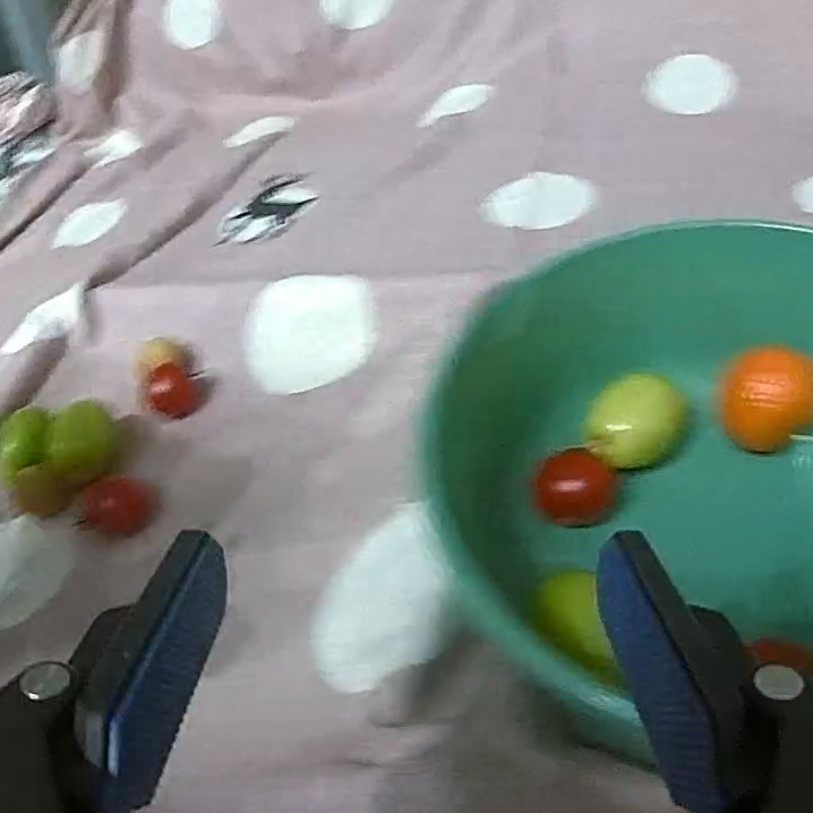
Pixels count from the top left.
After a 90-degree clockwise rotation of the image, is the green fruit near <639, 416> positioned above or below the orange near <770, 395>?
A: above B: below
A
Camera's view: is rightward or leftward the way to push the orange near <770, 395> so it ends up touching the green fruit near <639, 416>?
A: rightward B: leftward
B
